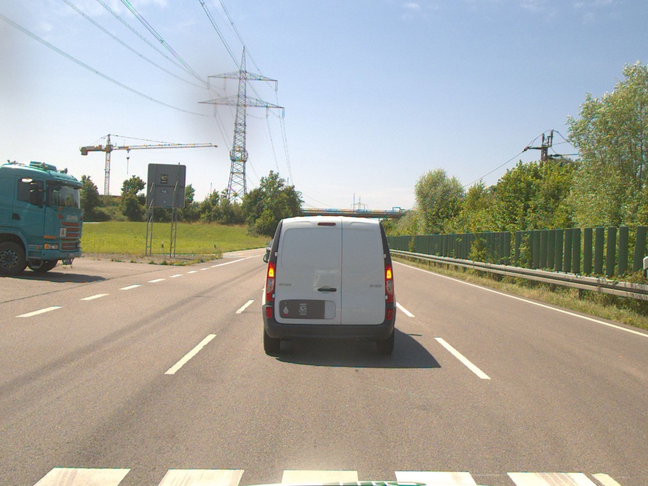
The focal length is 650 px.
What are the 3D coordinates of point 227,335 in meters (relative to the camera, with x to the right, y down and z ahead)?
(-1.51, 1.38, 10.31)

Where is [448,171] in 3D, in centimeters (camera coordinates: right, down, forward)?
(1071, -591, 5611)

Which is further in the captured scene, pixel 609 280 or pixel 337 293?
pixel 609 280

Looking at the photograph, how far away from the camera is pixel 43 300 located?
1534 cm

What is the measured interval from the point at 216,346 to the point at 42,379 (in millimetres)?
2558

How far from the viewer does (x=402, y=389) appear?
6667 millimetres

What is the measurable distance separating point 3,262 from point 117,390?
1641 cm

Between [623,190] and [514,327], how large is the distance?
1157 cm

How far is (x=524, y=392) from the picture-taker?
6620 mm

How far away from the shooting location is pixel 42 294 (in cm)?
1645

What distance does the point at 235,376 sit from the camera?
284 inches

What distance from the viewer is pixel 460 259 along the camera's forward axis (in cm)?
3063

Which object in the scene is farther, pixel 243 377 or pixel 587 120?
pixel 587 120

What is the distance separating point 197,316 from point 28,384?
593cm

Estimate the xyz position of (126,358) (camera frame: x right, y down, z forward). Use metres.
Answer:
(-2.44, 1.36, 8.15)

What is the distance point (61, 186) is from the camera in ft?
69.6

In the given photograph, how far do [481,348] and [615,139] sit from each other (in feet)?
44.1

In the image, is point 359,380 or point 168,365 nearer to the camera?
point 359,380

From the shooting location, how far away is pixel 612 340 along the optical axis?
10.3 meters

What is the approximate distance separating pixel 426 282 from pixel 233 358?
16.6 meters

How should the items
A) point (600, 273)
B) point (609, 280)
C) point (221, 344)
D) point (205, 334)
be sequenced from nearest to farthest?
point (221, 344)
point (205, 334)
point (609, 280)
point (600, 273)

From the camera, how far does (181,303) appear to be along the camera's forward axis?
15.2 metres

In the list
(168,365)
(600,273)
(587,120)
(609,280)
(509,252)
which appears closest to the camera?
(168,365)
